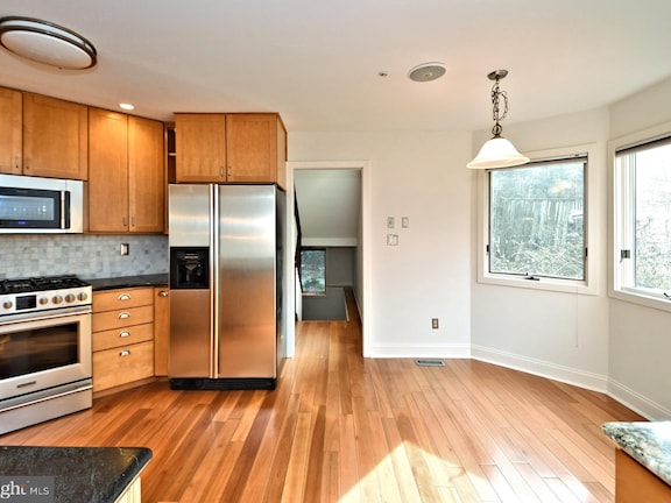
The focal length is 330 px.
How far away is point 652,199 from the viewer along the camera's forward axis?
246cm

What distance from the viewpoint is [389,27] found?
1.77 meters

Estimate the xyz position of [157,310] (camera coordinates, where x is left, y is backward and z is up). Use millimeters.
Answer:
(1593, -2994, -530)

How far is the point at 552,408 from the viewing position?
2.53m

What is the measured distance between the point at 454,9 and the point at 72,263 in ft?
11.8

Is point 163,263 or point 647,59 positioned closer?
point 647,59

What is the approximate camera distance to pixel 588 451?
2010 mm

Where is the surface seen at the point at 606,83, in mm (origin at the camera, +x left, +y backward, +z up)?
(-2001, -2360, 1242)

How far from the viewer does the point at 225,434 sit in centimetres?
226

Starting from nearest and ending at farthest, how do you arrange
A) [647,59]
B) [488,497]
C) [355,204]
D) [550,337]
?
[488,497]
[647,59]
[550,337]
[355,204]

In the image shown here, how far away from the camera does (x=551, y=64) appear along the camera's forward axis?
6.97ft

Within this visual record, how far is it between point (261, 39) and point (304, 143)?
1.74 m

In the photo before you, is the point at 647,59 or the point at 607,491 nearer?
the point at 607,491

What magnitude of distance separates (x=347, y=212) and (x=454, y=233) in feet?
8.97

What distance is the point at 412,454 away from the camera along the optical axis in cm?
201

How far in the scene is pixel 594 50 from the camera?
6.42 feet

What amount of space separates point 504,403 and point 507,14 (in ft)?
8.77

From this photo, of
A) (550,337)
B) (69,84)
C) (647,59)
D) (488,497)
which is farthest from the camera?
(550,337)

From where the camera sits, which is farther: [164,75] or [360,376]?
[360,376]

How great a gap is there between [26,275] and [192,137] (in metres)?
1.82

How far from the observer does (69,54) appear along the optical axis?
1948 millimetres

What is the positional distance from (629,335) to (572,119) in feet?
6.32

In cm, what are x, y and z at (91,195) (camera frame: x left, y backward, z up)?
(211, -290, 49)
